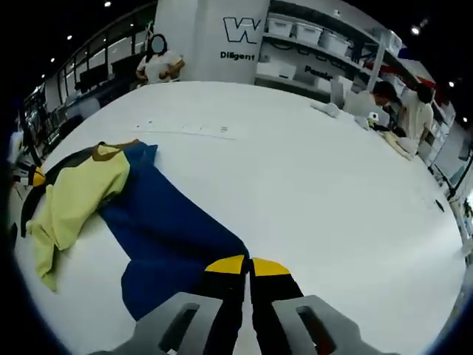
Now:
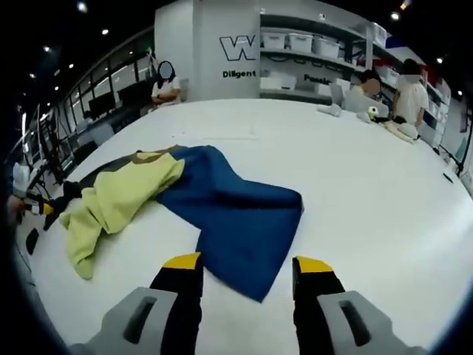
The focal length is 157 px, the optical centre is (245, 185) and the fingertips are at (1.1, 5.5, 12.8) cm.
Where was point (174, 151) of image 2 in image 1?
[129, 150]
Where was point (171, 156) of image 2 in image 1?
[125, 156]
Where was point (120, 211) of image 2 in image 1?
[67, 227]
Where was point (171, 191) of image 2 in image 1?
[113, 205]
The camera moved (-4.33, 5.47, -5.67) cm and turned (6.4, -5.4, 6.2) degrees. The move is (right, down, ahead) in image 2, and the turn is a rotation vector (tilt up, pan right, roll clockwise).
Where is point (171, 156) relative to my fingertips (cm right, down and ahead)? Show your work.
Same point in image 1: (125, 156)
Lens distortion: large, but it has little effect on this depth
Corrected for the turn = (125, 156) rotated by (-6.4, 5.4, -6.2) degrees = (147, 186)
Shift in y = 186 - 156 = 30 px
Pixels from centre = 186 - 185 = 1 px
Depth = (focal length × move down - pixels from centre × move ahead) / shift = (157 × 5.47 - 1 × (-5.67)) / 30 = (858.79 - (-5.67)) / 30 = 864.46 / 30 = 28.8 cm
Right of the camera ≈ -14.9 cm
Down from the camera ≈ -5.8 cm
From the fingertips = (right, down, depth) - fingertips = (-14.9, -5.8, 28.8) - (1.1, 5.5, 12.8) = (-16.0, -11.3, 16.0) cm
Would closing now pinch that exact spot? no
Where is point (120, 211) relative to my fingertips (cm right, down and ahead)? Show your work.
Same point in image 1: (67, 227)
Lens distortion: too large to triangulate
Depth by eye ≈ 17.0 cm
Right of the camera ≈ -17.9 cm
Down from the camera ≈ 3.8 cm
From the fingertips = (right, down, depth) - fingertips = (-17.9, 3.8, 17.0) - (1.1, 5.5, 12.8) = (-19.0, -1.7, 4.2) cm
Would closing now pinch that exact spot? no
